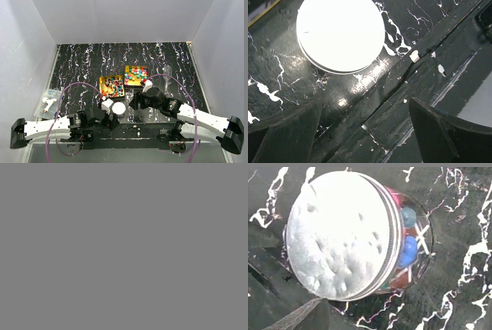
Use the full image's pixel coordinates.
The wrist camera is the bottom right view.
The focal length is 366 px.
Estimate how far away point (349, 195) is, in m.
0.228
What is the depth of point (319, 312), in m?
0.135
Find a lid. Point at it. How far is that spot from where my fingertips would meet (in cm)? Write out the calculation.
Where the fingertips would meet: at (407, 305), depth ≈ 14.9 cm
Lid: at (340, 236), depth ≈ 22.9 cm
Forward = object depth − fingertip depth = 22.9 − 14.9 = 8.0 cm
Right of the fingertips ≈ -4.3 cm
Down from the fingertips ≈ -3.3 cm
Straight-line distance = √(forward² + right² + down²) = √(8.0² + (-4.3)² + (-3.3)²) = 9.7 cm
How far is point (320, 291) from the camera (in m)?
0.235
